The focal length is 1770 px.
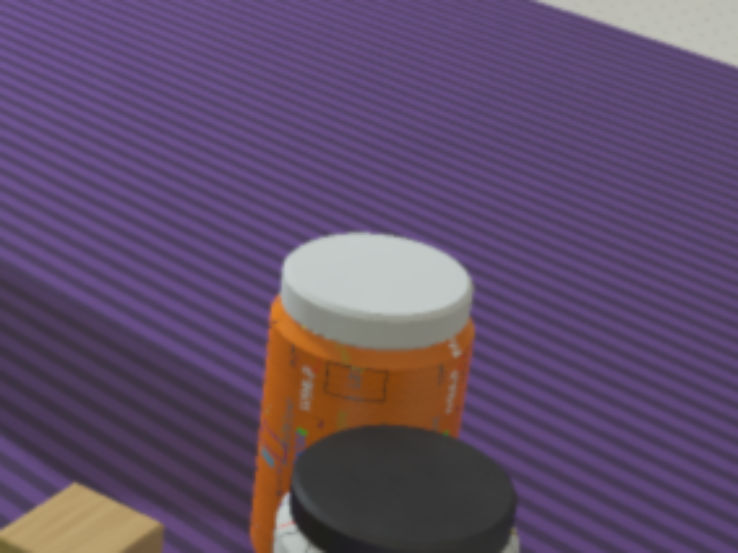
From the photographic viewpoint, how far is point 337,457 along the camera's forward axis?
23.71 inches

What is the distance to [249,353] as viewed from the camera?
2.832 feet

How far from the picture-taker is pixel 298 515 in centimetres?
58.2

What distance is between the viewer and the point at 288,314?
660 mm

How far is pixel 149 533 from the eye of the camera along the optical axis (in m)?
0.607

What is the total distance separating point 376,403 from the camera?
2.117ft
